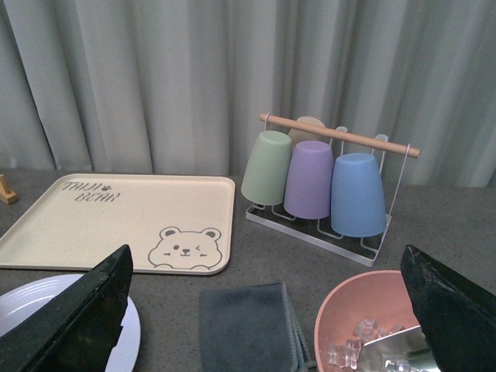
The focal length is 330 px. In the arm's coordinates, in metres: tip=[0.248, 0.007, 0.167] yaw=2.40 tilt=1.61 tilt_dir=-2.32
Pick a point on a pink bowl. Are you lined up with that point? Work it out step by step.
Pink bowl: pixel (376, 295)
Where the gripper would land if lowered straight down: below the image
Gap right in the image ≈ 0.148 m
Gap up in the image ≈ 0.186 m
Image right, in the arm's axes = (cos(yaw), sin(yaw)) = (cos(2.40), sin(2.40)) = (-0.737, 0.675)
Image up, in the arm's axes = (-sin(yaw), cos(yaw)) = (-0.675, -0.737)
Move = gap right * image right + gap up * image up = 0.148 * (-0.737, 0.675) + 0.186 * (-0.675, -0.737) = (-0.235, -0.037) m
Target = tip + move = (0.248, 0.007) + (-0.235, -0.037) = (0.013, -0.030) m
Length of the move = sqrt((-0.235)^2 + (-0.037)^2) = 0.238 m
Lined up (within 0.02 m)? 0.238 >= 0.02, so no
